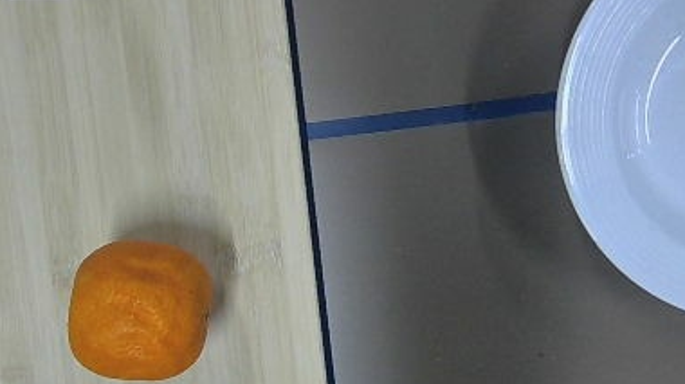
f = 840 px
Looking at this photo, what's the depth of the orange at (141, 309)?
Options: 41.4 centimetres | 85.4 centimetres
41.4 centimetres
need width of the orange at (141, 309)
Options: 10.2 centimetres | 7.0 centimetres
7.0 centimetres
